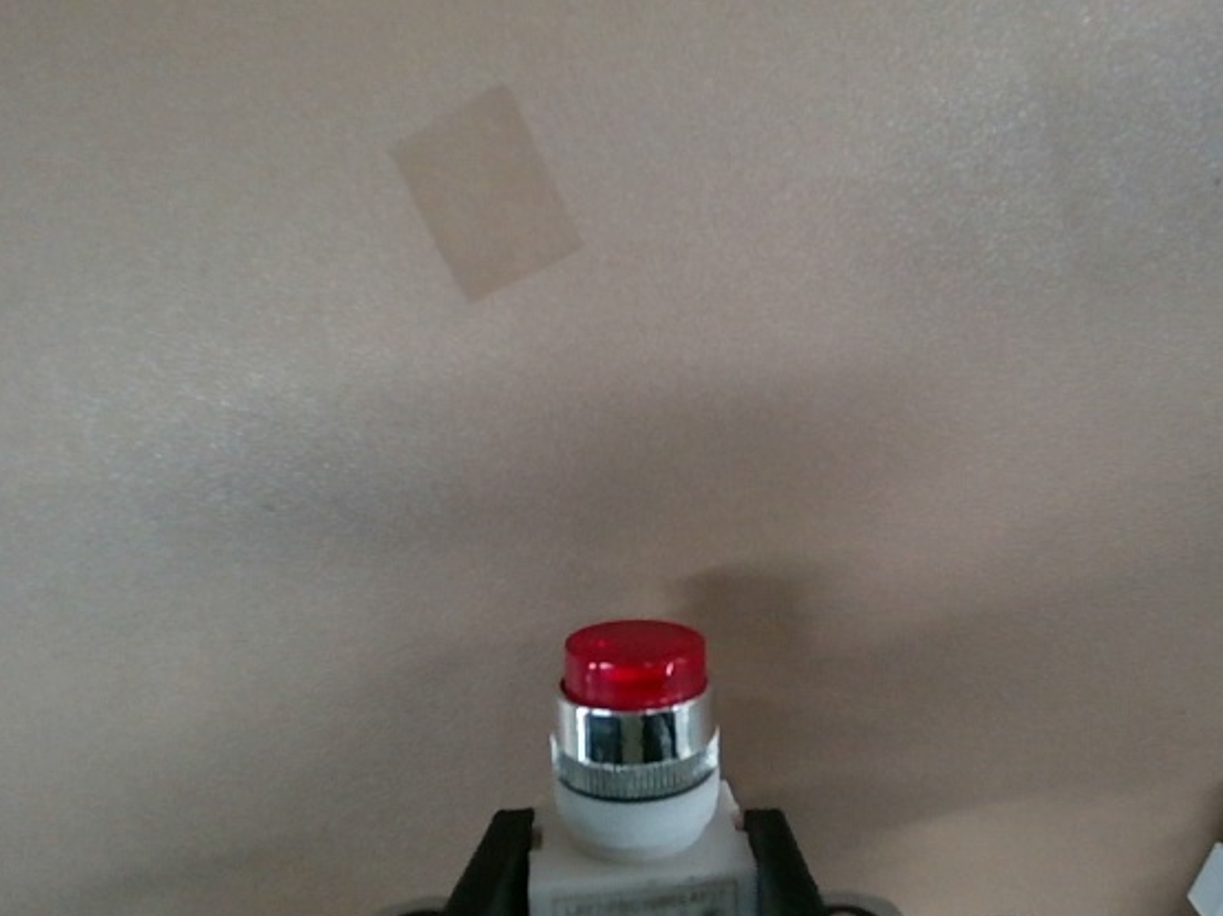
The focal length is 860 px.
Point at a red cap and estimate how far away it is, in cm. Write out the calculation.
Pixel: (634, 665)
Edges: (566, 665), (705, 665)
Apparent size = 705 - 566 = 139 px
True size ≈ 2.3 cm
Depth = focal length · true size / apparent size = 860 · 2.3 / 139 = 14.2 cm
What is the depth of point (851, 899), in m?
0.166
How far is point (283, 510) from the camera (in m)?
0.164
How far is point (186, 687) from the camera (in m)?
0.176
